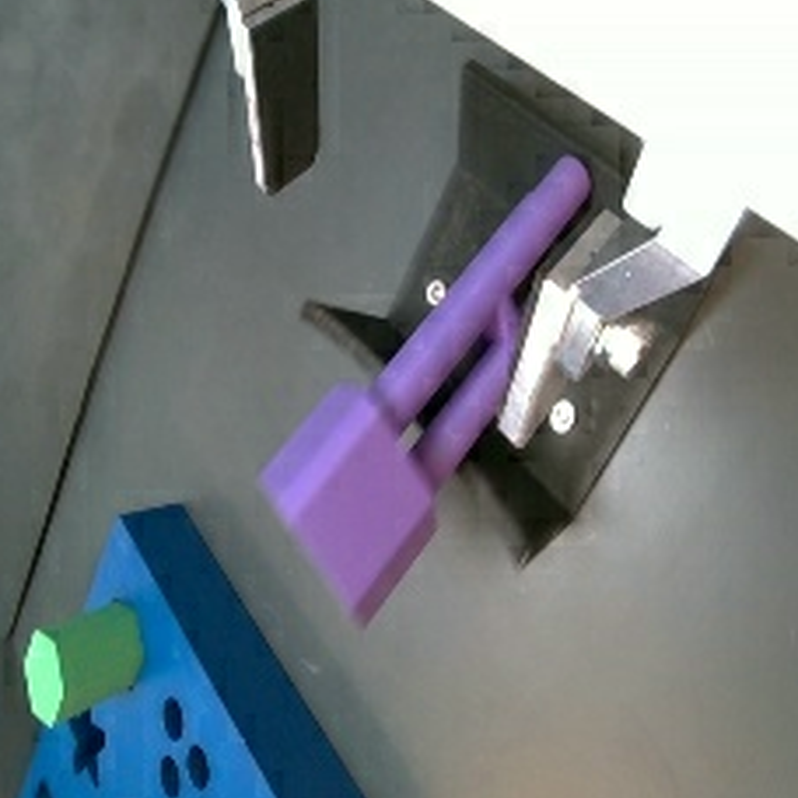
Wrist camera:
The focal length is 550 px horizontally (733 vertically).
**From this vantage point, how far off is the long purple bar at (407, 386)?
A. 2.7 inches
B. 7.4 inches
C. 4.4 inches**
B.

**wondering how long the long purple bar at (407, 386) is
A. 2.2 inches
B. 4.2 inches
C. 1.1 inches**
B.

